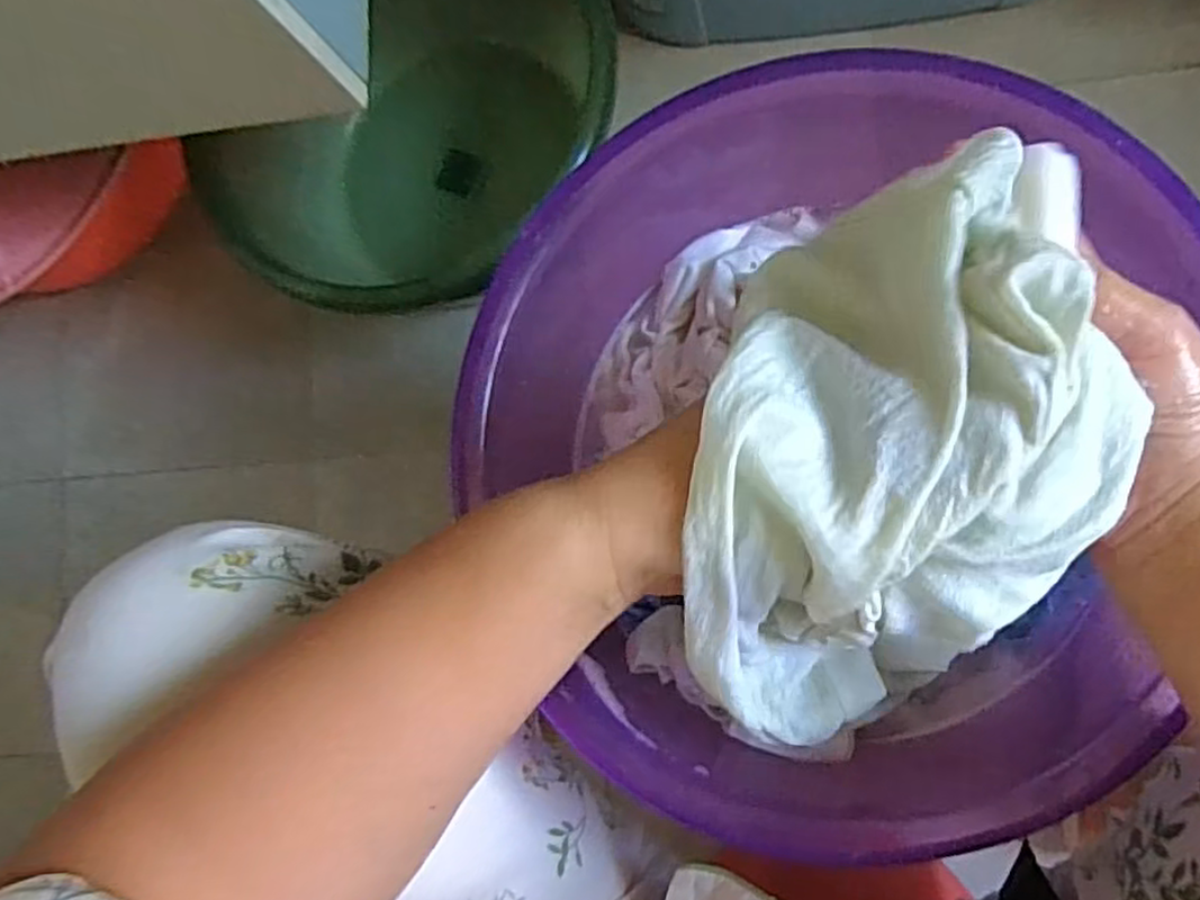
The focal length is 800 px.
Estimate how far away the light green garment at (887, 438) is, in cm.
27.7
